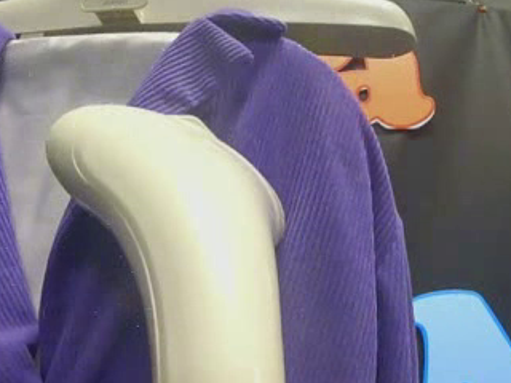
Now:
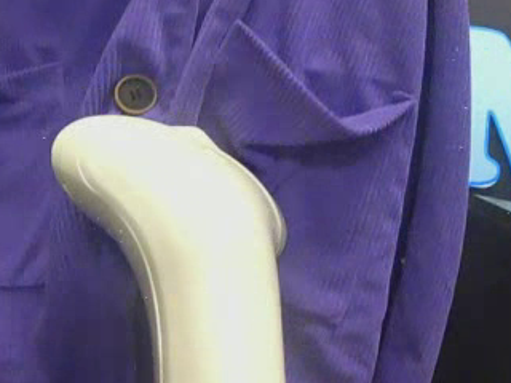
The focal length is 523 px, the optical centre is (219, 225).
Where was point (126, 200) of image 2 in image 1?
moved
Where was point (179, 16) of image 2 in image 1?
out of view
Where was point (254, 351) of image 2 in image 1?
moved
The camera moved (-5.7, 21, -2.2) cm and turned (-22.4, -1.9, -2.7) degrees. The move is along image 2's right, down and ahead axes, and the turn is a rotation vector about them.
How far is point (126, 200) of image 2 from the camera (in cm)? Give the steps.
In image 1: it moved, so can't triangulate
Depth by eye ≈ 14.3 cm
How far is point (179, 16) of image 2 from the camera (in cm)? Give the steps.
In image 1: out of view, so can't triangulate
Depth by eye ≈ 24.5 cm
